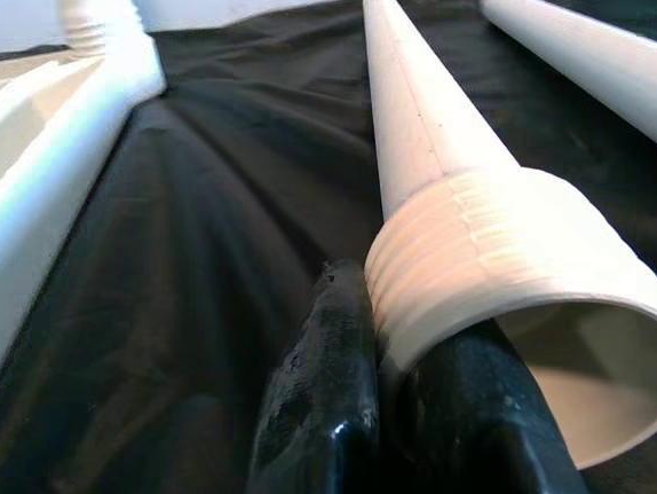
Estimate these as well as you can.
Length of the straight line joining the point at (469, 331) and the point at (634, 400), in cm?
3.7 cm
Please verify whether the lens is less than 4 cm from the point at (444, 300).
nope
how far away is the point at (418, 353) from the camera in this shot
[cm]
6.2 cm
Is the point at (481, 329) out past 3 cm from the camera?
yep
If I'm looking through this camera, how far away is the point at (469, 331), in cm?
6.0 cm
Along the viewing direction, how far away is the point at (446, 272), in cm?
6.3 cm
